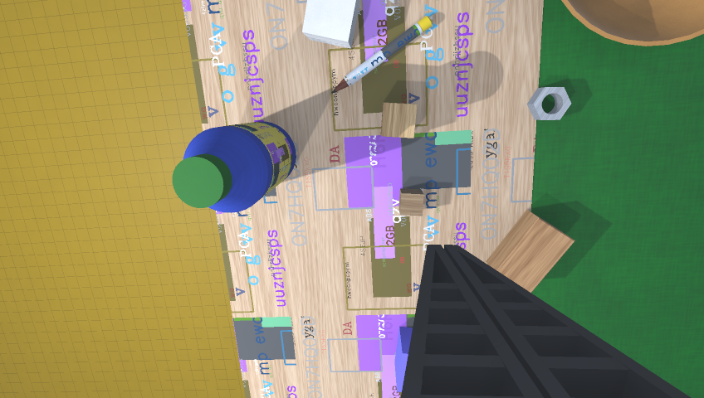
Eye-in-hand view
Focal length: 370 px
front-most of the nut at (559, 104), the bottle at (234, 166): bottle
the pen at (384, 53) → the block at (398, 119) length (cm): 5.6
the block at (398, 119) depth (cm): 29.1
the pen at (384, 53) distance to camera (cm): 29.6
